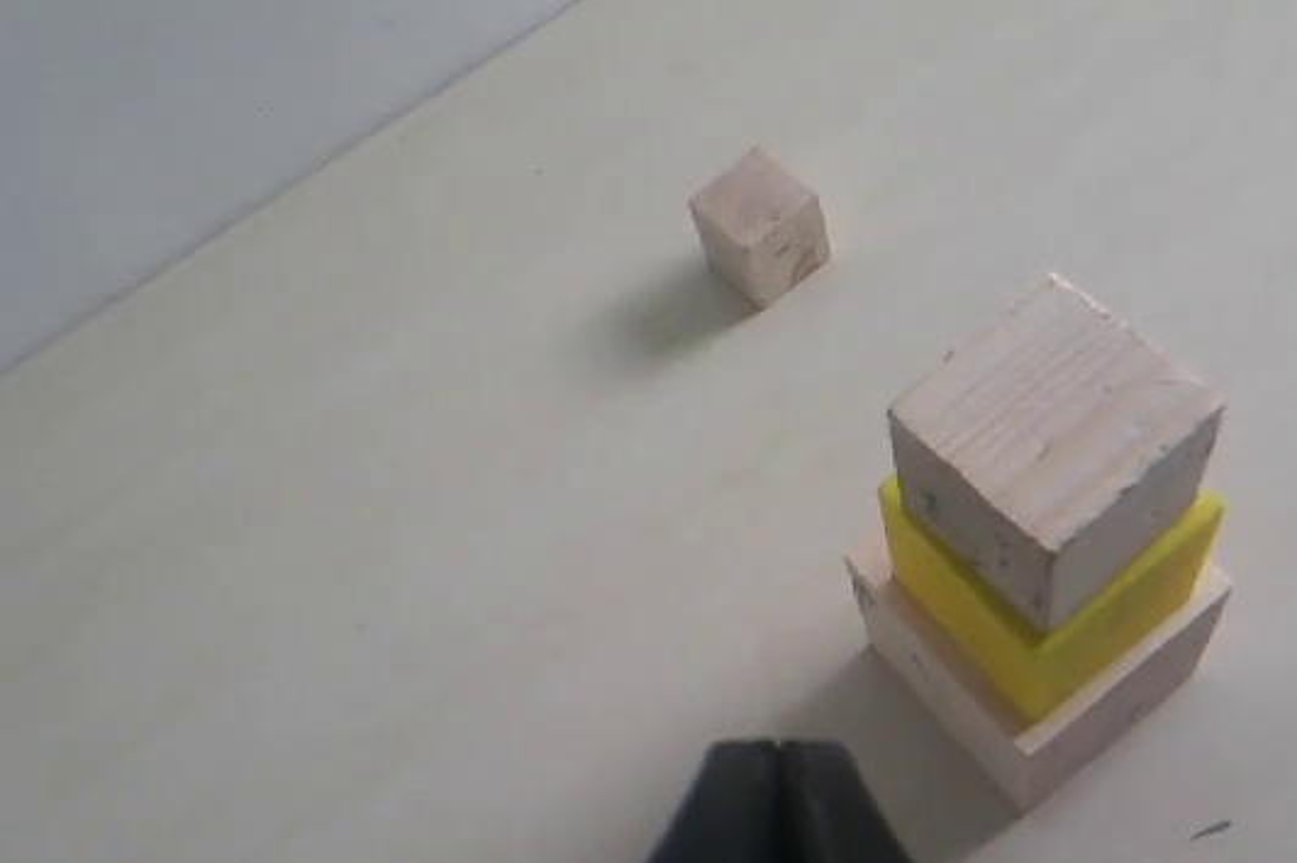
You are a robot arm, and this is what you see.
Drag the small wood cube seen at (x=1054, y=444) horizontally toward the nearest side edge of the frame. Which of its sides is at the back, right or left? Return JSON.
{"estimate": "left"}

To slide the bright yellow cube seen at (x=1037, y=669) to the nearest side edge of the photo, which way should it move, left or right? Return JSON.
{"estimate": "right"}

With pixel rows counted downward from the top edge, which has the smaller row number, the small wooden cube seen at (x=756, y=213) or the bright yellow cube seen at (x=1037, y=669)? Return JSON.
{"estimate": "the small wooden cube"}

Of the right or left border of the picture, which does the bright yellow cube seen at (x=1037, y=669) sit nearer to? Return JSON.
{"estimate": "right"}

If the robot must leave behind whichever item appears nearer the top of the photo, which of the small wooden cube seen at (x=756, y=213) or the small wood cube seen at (x=1054, y=444) does it take? Return JSON.
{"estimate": "the small wood cube"}

If a bug swapped left and right in a detector, which object would it wrongly call the left one, the small wood cube seen at (x=1054, y=444) or the small wooden cube seen at (x=756, y=213)? Return JSON.
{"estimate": "the small wood cube"}

